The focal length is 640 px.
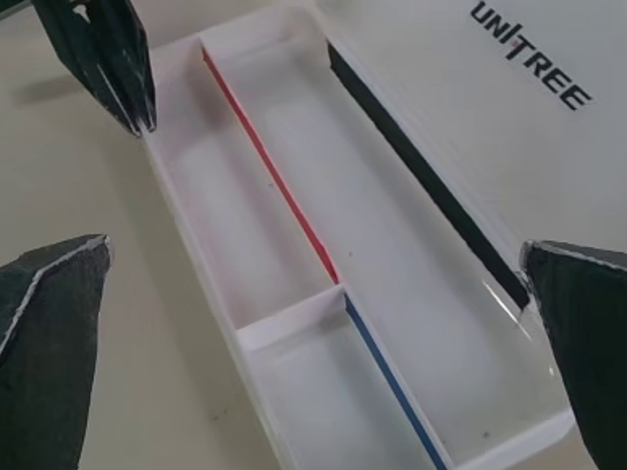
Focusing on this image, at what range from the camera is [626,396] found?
0.081 meters

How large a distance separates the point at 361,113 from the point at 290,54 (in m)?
0.045

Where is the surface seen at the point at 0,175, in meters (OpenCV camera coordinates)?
(-0.120, -0.023, 0.236)

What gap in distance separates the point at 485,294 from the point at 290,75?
0.117 meters

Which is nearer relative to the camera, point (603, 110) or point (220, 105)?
point (603, 110)

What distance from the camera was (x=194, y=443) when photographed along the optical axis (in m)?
0.182

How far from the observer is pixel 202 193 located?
8.87 inches

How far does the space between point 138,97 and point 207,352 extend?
0.098 m

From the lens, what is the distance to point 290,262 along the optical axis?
20.9 centimetres

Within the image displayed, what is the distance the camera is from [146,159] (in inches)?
9.49

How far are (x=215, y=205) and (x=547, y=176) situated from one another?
0.107 metres

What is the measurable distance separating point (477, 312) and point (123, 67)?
14.7 centimetres

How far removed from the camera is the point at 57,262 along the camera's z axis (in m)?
0.079

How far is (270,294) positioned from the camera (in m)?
0.202

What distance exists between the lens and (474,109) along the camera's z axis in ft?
0.700

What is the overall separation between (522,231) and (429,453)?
0.073 meters

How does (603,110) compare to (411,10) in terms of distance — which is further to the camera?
(411,10)

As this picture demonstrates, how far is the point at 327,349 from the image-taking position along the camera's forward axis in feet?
0.631

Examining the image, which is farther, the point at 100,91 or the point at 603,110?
the point at 100,91

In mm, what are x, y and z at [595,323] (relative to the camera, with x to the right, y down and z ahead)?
(37, 11, 86)

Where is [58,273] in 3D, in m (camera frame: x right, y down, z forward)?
(-0.032, 0.005, 0.079)
